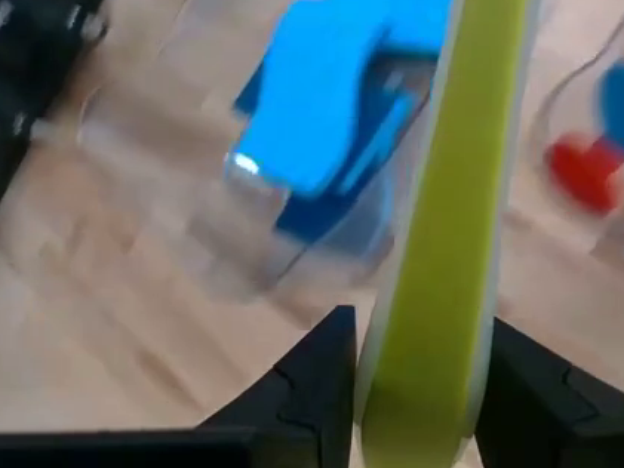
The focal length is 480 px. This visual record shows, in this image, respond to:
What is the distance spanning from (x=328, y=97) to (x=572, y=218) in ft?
0.487

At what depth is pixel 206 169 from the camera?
376 millimetres

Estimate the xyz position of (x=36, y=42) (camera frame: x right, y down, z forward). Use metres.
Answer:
(-0.243, -0.171, 0.458)

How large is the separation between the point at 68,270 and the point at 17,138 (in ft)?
0.469

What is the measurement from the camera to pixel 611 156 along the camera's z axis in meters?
0.147

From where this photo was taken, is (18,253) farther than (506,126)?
Yes

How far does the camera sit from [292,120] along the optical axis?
27.6 cm

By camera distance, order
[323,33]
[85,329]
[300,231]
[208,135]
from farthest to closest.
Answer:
[85,329]
[208,135]
[300,231]
[323,33]

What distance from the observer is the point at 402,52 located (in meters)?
0.290

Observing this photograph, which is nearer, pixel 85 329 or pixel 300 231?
pixel 300 231

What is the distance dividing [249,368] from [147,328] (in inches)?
3.92

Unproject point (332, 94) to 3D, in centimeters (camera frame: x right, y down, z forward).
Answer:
(1.2, -7.7, 26.7)

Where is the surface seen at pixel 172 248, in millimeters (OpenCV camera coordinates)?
(-105, 11, 382)

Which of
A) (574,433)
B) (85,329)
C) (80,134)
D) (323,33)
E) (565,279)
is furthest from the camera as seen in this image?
(80,134)

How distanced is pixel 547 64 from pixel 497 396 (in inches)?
9.65

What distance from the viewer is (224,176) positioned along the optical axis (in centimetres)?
36.6

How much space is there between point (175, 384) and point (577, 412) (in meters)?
0.343

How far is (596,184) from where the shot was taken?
0.512ft

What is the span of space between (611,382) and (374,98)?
19.7 centimetres

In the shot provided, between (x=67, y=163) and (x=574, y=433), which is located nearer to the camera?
(x=574, y=433)

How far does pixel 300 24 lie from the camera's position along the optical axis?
0.282 meters

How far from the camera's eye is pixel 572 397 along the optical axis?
0.060 meters

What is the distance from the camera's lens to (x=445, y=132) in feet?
0.233
